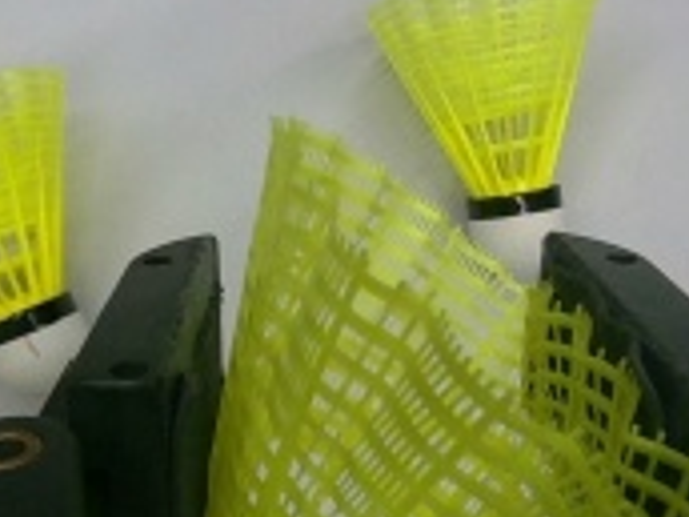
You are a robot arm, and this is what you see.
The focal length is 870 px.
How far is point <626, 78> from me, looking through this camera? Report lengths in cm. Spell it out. Twenty-seven centimetres.
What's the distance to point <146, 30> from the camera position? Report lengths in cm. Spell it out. Twenty-seven centimetres.
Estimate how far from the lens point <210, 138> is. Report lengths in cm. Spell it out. Twenty-six centimetres.
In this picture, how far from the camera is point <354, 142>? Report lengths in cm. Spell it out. Twenty-six centimetres.
